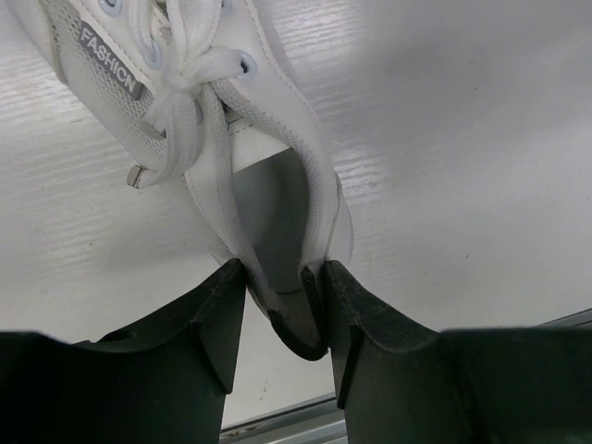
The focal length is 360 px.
Prompt: Please report the distance between the lens and the point at 542,37. Answer in centimeters.
Response: 20cm

Prompt: Camera distance of the point at 525,67? Answer in centimeters.
Response: 20cm

Prompt: Let me know the depth of the point at 232,321. Answer in centimeters.
Response: 12cm

